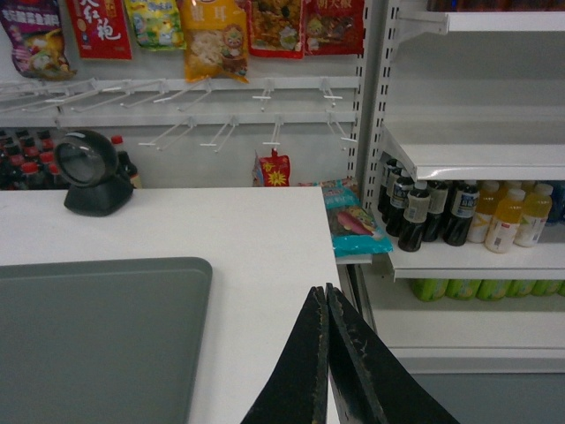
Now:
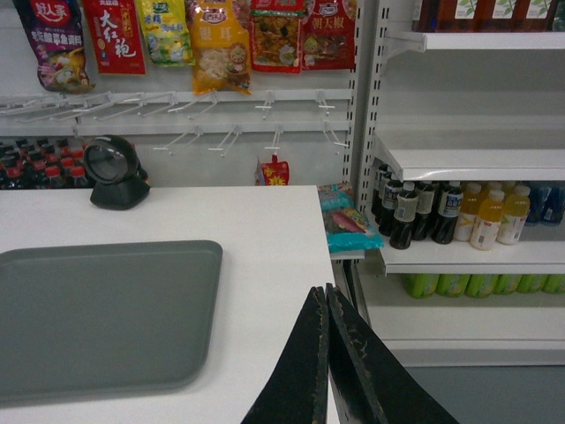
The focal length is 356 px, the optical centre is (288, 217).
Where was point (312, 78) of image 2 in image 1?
[316, 64]
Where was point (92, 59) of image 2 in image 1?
[72, 42]
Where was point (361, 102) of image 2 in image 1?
[368, 91]
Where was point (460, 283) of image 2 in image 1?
[471, 286]
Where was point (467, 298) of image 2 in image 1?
[478, 301]
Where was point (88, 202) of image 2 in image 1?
[62, 207]
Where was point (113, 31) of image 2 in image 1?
[94, 10]
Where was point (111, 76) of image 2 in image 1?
[94, 61]
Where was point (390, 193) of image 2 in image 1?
[400, 190]
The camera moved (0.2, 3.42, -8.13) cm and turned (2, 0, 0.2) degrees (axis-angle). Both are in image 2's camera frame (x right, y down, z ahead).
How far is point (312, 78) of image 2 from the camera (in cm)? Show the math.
In image 1: (316, 64)
Lens distortion: small
Without the rotation = (316, 64) rotated by (-2, 0, -0.2) degrees = (315, 78)
Disparity in x = 315 - 312 = 3 px, too small to triangulate
Estimated depth ≈ 106.5 cm
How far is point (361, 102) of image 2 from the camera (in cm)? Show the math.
In image 1: (368, 91)
Lens distortion: small
Without the rotation = (368, 91) rotated by (-2, 0, -0.2) degrees = (367, 105)
Disparity in x = 367 - 361 = 6 px, too small to triangulate
Estimated depth ≈ 112.0 cm
